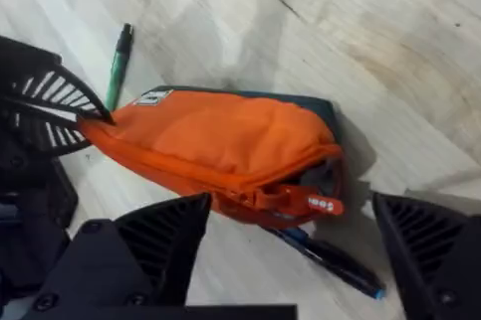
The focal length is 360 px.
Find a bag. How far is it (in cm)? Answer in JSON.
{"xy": [241, 145], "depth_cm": 21.5}
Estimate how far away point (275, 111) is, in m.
0.229
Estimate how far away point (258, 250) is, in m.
0.312
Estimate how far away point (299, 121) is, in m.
0.219
